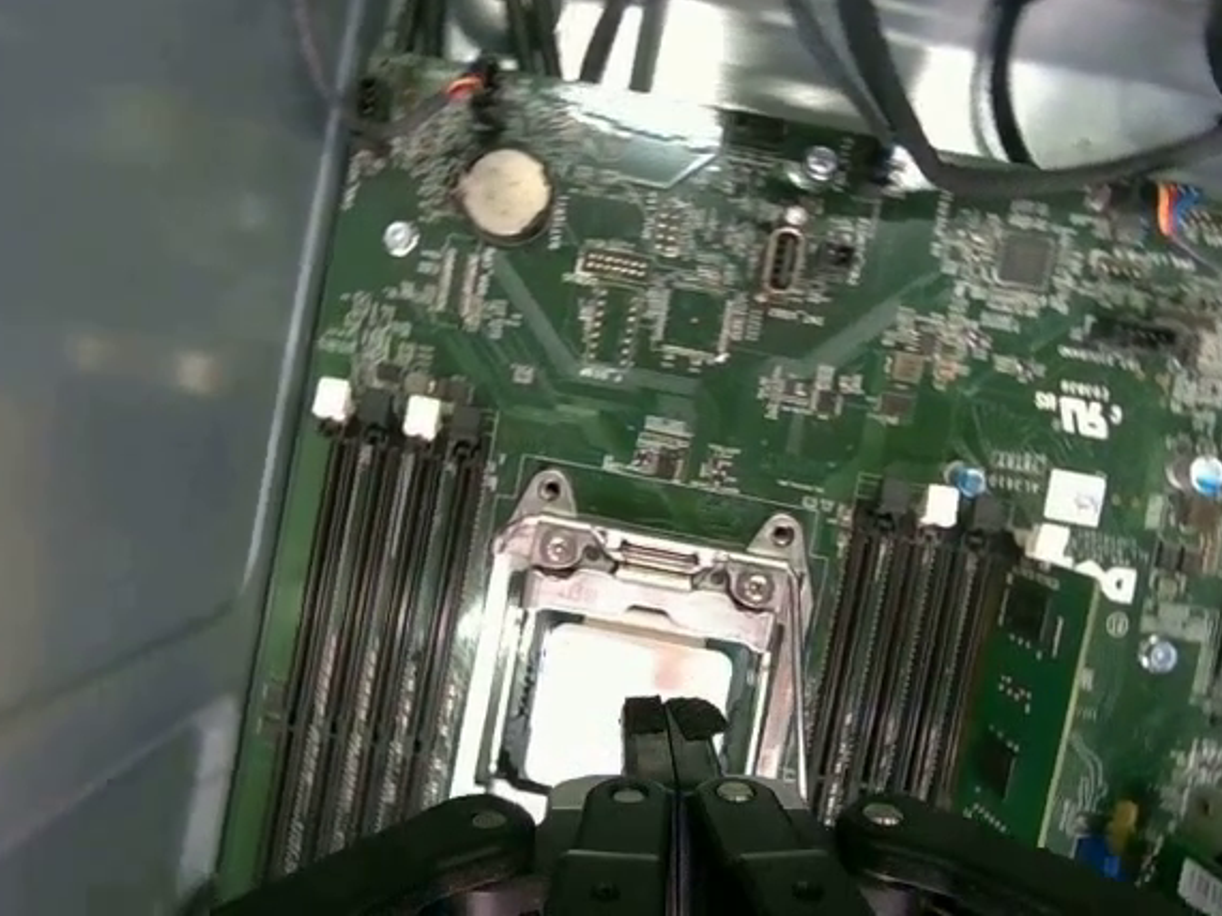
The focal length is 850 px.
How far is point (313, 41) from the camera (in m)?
0.17
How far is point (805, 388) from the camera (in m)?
0.20
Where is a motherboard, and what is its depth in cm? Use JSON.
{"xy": [917, 478], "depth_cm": 20.0}
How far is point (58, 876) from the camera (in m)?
0.15
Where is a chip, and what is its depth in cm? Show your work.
Pixel: (1028, 253)
Opposite edges: (1020, 286), (1031, 234)
Size in pixels = √((1031 - 1020)² + (286 - 234)²) = 53 px
True size ≈ 1.3 cm
Depth = focal length · true size / size in pixels = 850 · 1.3 / 53 = 20.8 cm
